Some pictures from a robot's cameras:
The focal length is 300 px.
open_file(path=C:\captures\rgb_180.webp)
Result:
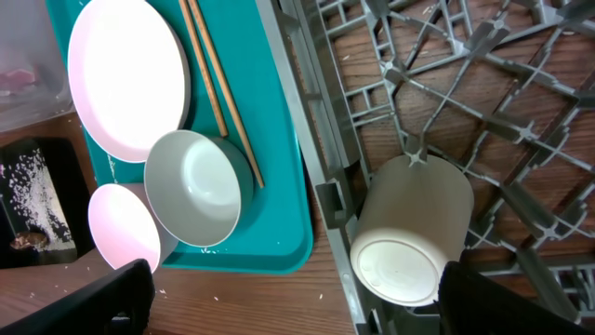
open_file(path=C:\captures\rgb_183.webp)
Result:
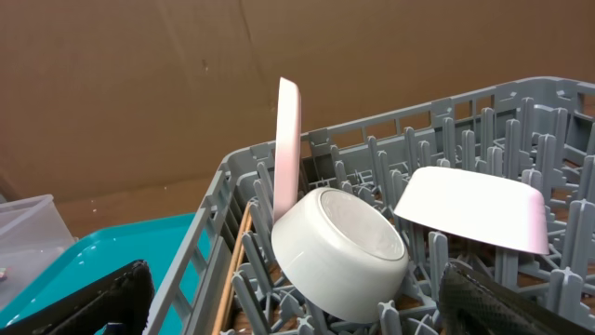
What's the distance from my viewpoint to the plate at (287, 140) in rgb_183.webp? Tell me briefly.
280 millimetres or so.
